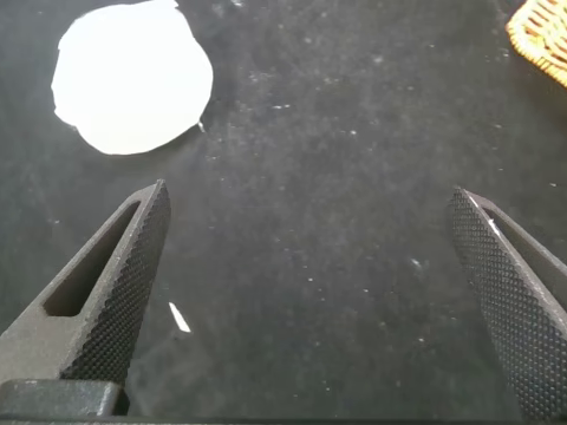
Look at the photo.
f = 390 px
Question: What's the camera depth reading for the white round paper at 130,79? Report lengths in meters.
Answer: 0.279

